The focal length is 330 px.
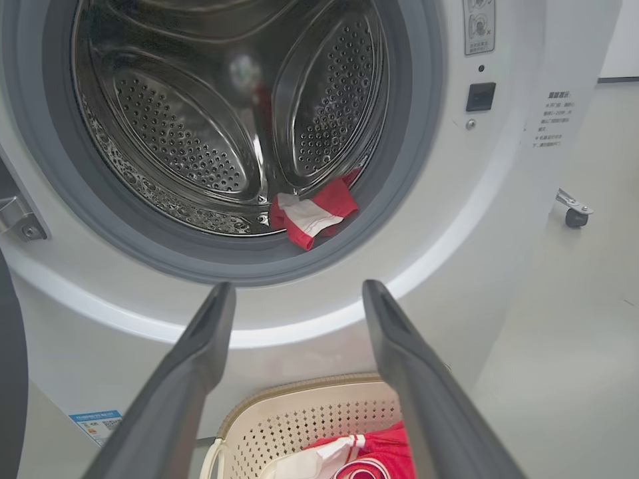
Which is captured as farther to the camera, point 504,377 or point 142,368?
point 504,377

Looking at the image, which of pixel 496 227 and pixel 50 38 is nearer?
pixel 50 38

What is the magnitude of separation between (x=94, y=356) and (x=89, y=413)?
0.12 meters

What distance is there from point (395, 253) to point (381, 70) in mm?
175

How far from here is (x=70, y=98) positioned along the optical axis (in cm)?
25.5

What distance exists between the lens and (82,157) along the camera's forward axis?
0.870 feet

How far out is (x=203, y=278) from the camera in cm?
33.5

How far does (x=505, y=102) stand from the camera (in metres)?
0.28

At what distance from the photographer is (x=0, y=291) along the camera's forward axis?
0.734 ft

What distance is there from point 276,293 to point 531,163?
276 mm

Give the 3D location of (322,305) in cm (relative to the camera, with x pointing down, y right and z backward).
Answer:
(7.7, 0.3, -37.3)

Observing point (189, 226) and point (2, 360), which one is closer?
point (2, 360)

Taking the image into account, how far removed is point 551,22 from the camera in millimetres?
245

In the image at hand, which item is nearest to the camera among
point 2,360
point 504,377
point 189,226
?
point 2,360

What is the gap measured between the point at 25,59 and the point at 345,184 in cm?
27.2

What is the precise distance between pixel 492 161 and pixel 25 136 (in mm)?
391

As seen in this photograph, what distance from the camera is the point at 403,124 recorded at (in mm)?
283

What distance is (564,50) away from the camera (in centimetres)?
25.7

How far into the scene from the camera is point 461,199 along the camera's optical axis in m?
0.32

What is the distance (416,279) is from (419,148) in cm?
14.5

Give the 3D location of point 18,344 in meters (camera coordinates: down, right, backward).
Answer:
(0.085, -0.244, -0.234)

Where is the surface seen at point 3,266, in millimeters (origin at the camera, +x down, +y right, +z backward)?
(21, -251, -231)

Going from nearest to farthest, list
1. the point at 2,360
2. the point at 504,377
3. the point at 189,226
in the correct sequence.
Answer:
the point at 2,360 < the point at 189,226 < the point at 504,377
